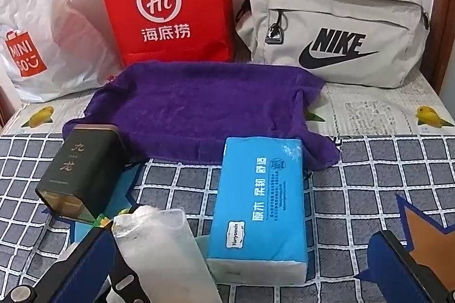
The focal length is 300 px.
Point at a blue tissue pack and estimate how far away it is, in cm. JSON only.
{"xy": [257, 245], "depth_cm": 24.9}
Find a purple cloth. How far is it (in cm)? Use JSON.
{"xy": [173, 111], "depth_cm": 48.7}
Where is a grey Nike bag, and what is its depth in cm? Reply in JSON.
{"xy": [346, 29], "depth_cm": 47.0}
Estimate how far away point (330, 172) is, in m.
0.371
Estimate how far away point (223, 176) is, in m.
0.313
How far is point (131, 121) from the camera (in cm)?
47.1
